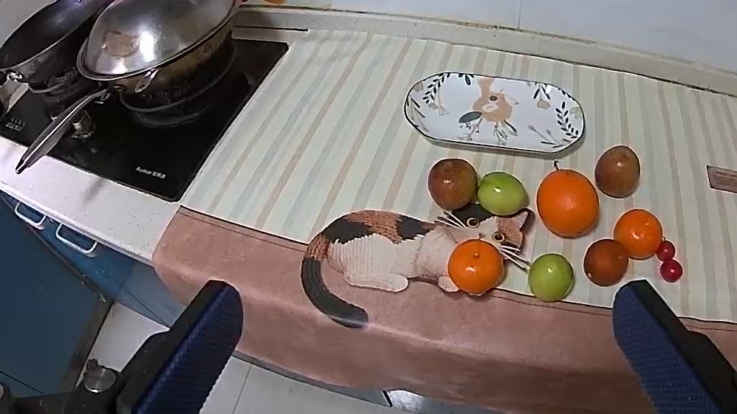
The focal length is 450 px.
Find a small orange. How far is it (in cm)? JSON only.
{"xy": [476, 267], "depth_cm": 48.7}
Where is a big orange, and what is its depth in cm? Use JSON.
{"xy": [567, 202], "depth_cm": 52.7}
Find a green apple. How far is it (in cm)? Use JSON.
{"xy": [502, 193], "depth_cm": 55.9}
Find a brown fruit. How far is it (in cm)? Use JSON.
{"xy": [453, 184], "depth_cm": 56.4}
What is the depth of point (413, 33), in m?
0.850
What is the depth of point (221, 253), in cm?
54.6
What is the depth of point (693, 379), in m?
0.068
